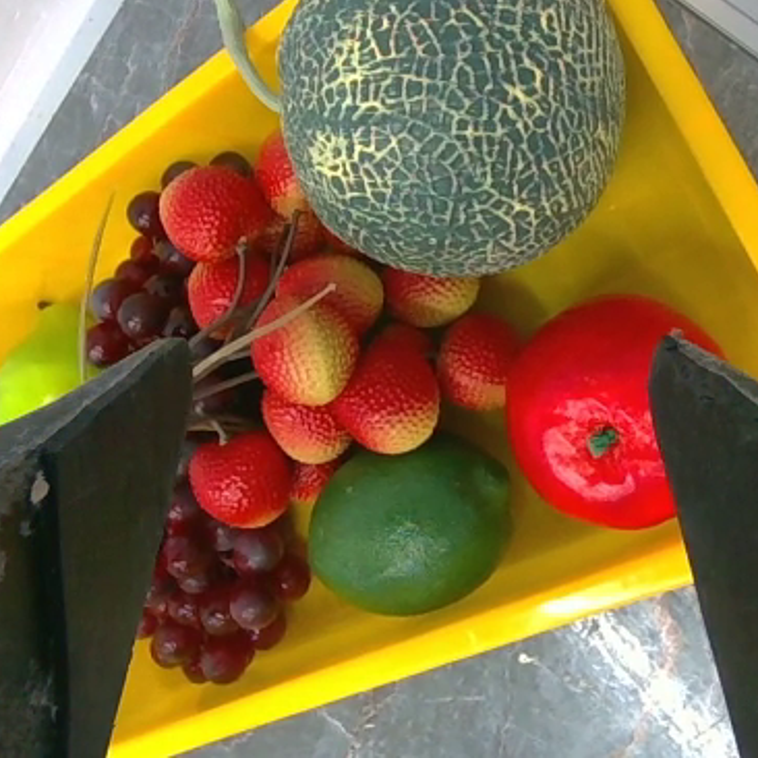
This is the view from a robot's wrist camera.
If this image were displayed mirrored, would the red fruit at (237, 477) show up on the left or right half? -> Right
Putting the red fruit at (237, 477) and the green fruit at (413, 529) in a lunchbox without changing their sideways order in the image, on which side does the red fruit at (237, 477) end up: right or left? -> Left
